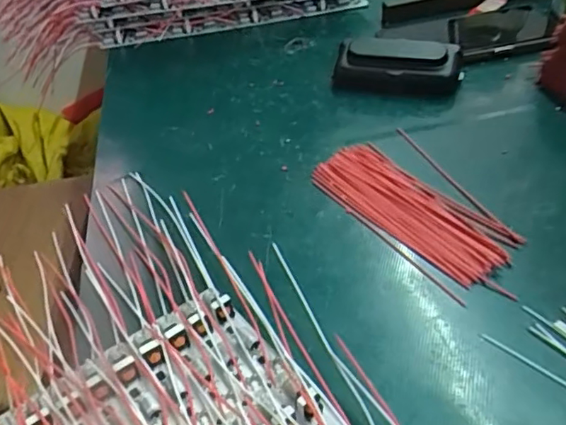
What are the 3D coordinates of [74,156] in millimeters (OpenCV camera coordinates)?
(-519, -138, 1411)

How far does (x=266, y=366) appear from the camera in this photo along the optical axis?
297 millimetres

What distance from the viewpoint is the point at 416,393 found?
28.2 centimetres

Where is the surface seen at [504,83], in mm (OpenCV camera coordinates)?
(188, -110, 481)

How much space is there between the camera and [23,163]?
55.56 inches

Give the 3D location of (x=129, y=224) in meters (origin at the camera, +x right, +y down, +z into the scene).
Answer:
(-0.102, 0.008, 0.377)

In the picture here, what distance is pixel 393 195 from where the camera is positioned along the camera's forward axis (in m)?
0.383

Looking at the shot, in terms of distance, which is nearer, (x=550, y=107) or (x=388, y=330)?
(x=388, y=330)

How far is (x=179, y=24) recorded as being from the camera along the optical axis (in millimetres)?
610

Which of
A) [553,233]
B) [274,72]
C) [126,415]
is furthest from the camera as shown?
[274,72]

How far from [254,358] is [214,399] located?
0.099 feet

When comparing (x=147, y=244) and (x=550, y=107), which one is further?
(x=550, y=107)

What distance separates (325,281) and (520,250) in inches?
4.73

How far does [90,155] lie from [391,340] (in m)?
1.243

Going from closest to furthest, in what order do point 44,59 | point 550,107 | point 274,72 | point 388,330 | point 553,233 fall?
point 388,330 → point 553,233 → point 550,107 → point 274,72 → point 44,59

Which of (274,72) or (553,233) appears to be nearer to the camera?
(553,233)

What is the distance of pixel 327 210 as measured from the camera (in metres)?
0.386

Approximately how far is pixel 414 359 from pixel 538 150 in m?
0.205

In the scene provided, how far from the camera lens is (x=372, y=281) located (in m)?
0.335

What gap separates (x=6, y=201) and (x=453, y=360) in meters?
0.670

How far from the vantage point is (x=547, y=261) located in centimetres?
33.6

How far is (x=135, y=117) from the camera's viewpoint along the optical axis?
492mm

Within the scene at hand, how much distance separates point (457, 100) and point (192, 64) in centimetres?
28.0
